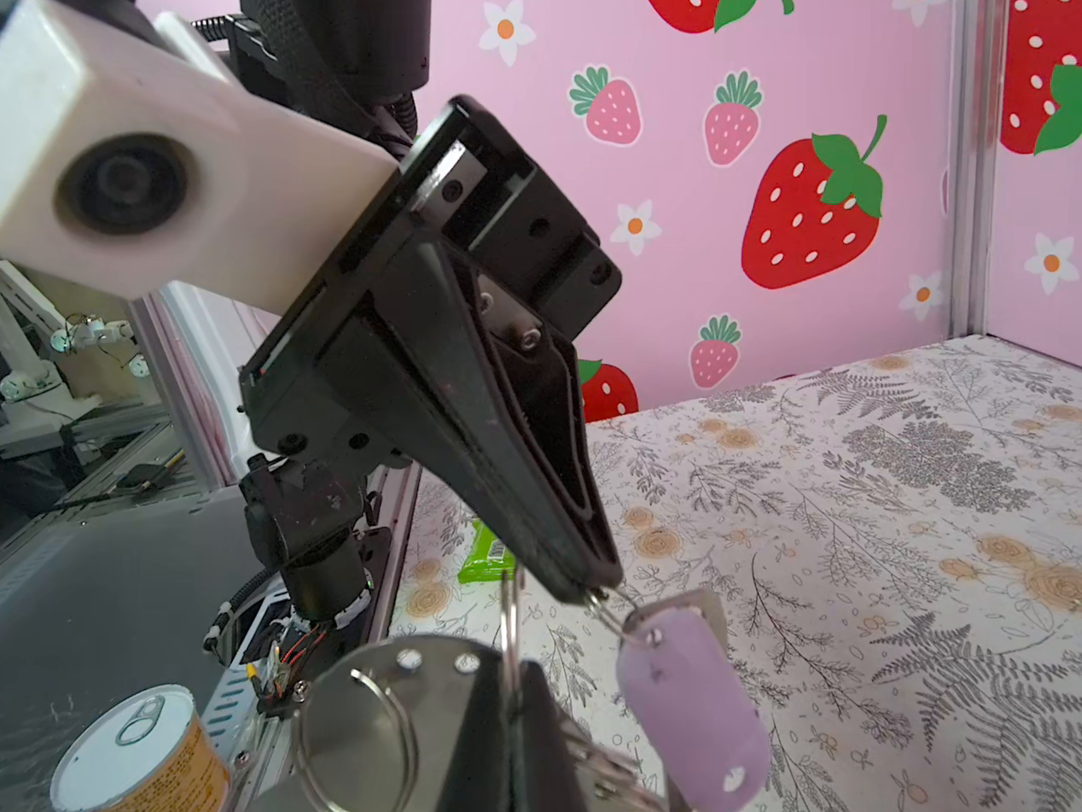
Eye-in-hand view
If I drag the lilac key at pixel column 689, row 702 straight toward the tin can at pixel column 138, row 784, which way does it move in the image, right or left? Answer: left
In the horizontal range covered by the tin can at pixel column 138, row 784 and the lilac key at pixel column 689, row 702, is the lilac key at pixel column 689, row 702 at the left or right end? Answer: right
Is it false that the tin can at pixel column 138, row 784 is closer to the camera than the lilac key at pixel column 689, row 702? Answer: yes
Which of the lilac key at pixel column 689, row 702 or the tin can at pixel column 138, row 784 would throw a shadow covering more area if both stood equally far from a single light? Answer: the tin can
